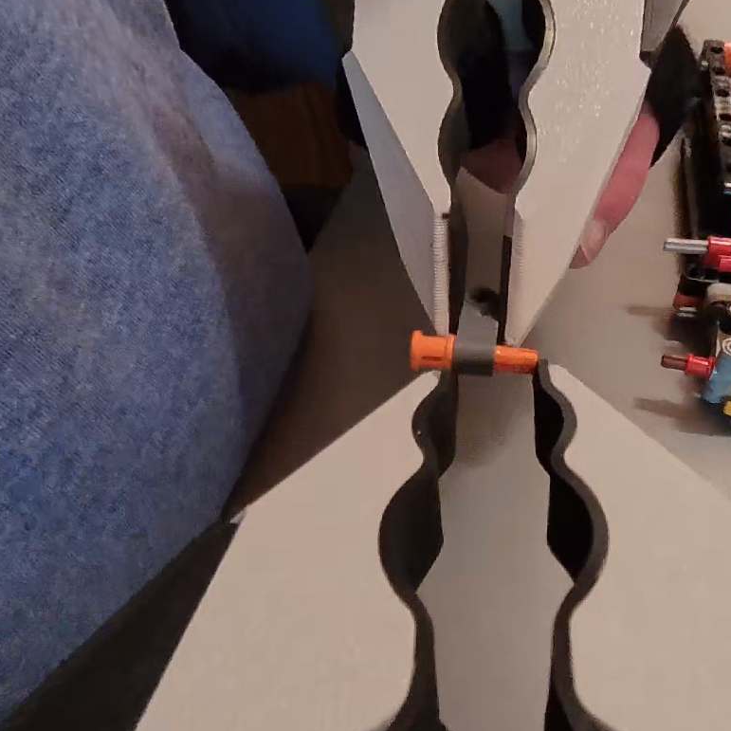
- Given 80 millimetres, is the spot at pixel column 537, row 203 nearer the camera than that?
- no
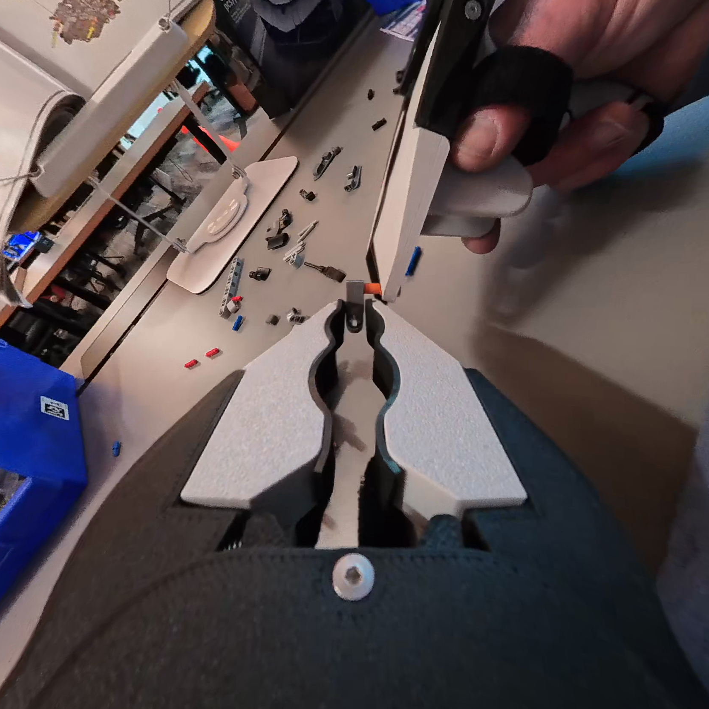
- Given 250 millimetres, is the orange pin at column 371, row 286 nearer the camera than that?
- yes
